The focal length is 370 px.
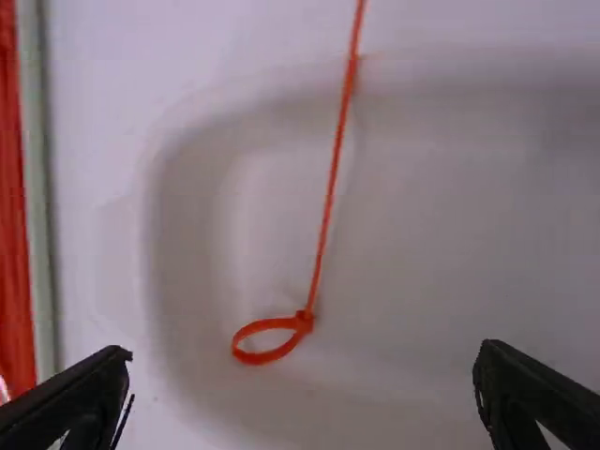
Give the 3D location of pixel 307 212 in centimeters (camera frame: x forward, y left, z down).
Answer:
(16.9, -0.3, -0.8)

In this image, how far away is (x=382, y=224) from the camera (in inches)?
6.20

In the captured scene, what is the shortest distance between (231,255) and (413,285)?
0.288ft

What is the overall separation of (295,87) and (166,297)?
0.360 feet

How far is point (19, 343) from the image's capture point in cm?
25.1

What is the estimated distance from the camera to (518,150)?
13.4 cm

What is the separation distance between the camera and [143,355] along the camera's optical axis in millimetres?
219

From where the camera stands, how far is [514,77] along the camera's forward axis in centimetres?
11.0

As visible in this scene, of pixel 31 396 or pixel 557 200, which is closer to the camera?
pixel 31 396

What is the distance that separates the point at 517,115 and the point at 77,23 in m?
0.233

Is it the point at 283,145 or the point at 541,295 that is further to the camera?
the point at 283,145

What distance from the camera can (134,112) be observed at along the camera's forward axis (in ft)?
0.661

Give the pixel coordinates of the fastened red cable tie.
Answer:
(327, 211)

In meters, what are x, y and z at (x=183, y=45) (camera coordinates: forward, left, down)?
(0.186, 0.060, -0.094)

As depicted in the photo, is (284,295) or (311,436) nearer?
(311,436)

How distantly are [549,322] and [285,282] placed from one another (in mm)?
109

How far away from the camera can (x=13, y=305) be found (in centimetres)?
24.7

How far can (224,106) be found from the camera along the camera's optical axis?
0.181 meters
